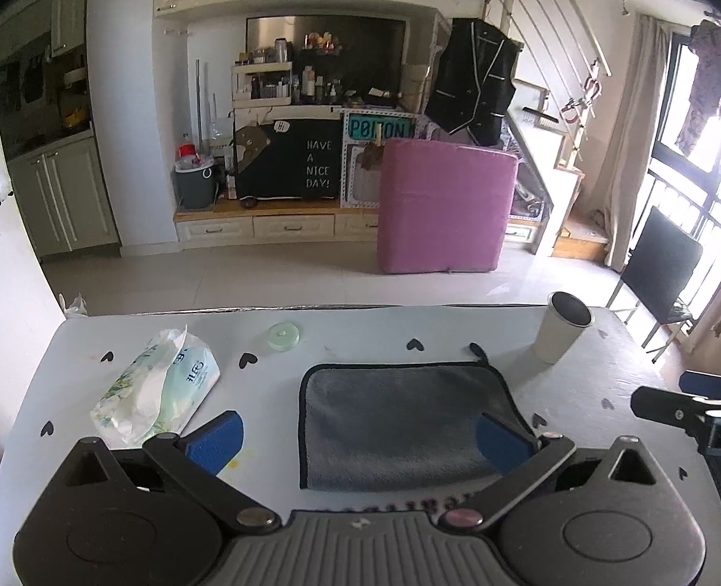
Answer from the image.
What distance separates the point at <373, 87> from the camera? roughly 1.96 m
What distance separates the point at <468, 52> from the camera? roughly 1.46 m
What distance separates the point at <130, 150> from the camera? roughly 1.60 m
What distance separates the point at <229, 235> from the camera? roughly 2.05 m
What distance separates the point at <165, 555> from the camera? roughly 0.04 m
